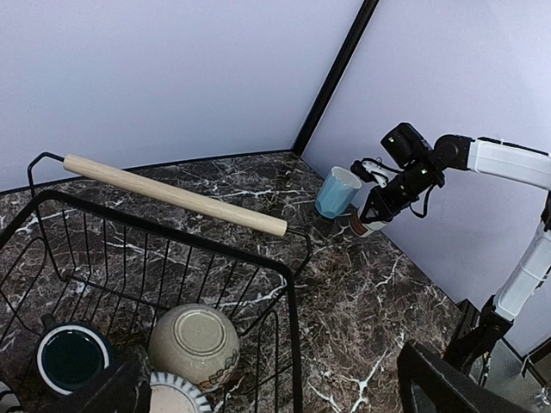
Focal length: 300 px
[request] What's the image-vertical offset of the dark teal mug at <73, 353> from the gripper's line in the wrist camera? (in millimetres)
[reply] 115 mm down in the wrist view.
[request] What depth would a depth sensor at the camera report for the bowl at <194, 343>? (in millimetres)
[reply] I'd estimate 284 mm.
[request] How far left/right must the TCP travel to sit in line with the dark teal mug at <73, 353>? (in millimetres)
[reply] From here, 177 mm to the left.
[request] Is the target, the bowl at <194, 343>, left or right of where the fingers are?
[reply] Left, I think.
